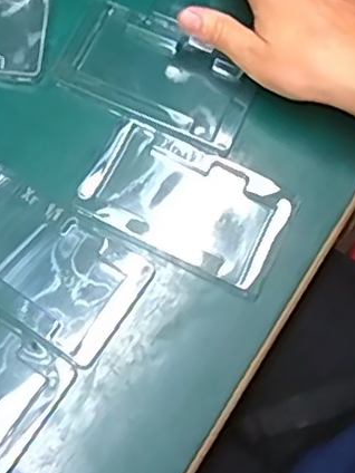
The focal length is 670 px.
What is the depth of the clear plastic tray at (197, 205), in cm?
42.1
